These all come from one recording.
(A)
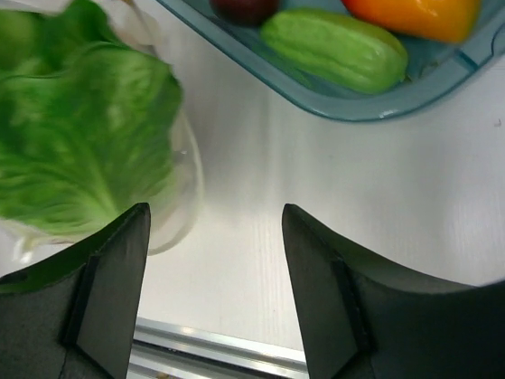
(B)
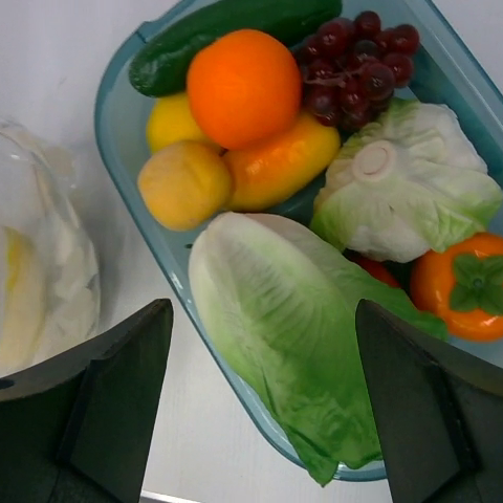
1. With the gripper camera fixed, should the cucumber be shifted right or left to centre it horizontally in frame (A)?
Left.
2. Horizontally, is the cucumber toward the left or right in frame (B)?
Left.
